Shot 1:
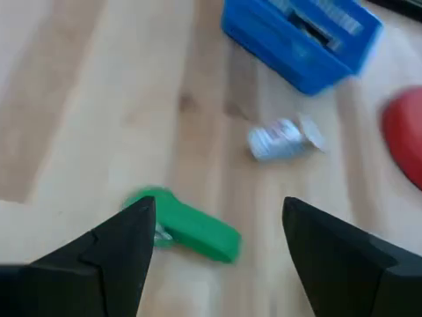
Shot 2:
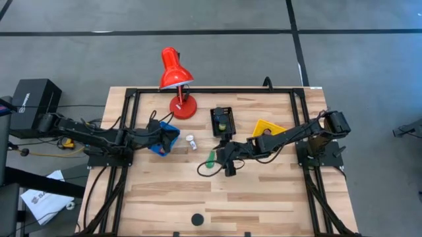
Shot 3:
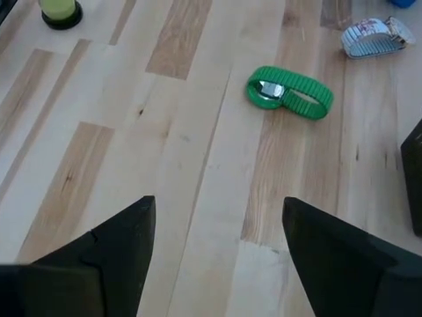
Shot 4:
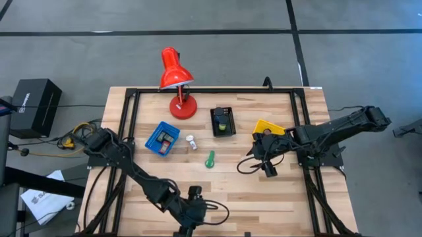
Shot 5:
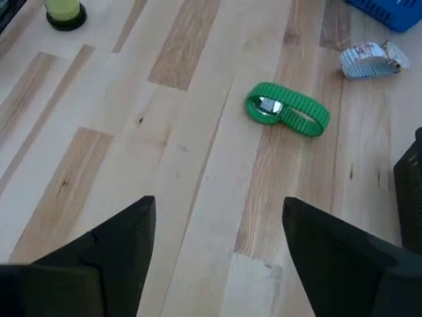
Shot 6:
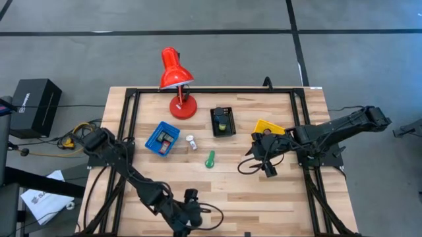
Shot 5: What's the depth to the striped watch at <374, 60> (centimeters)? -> 31 centimetres or so.
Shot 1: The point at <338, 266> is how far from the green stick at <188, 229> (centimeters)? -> Straight line: 11 centimetres.
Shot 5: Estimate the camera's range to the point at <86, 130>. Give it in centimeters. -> About 28 centimetres.
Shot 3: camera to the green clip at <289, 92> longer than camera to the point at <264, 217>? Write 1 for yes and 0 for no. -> 1
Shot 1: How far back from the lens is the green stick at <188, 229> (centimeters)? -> Looks like 18 centimetres.
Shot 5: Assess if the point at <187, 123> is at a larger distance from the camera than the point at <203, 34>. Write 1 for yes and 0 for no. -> 0
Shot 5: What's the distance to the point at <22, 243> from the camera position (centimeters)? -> Estimated at 23 centimetres.
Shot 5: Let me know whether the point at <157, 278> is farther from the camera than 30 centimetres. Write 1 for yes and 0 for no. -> 0
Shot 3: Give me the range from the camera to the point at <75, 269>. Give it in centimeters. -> Around 5 centimetres.
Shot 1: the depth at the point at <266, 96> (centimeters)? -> Roughly 30 centimetres from the viewpoint.
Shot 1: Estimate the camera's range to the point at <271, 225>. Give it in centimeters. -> The camera is 24 centimetres from the point at <271, 225>.
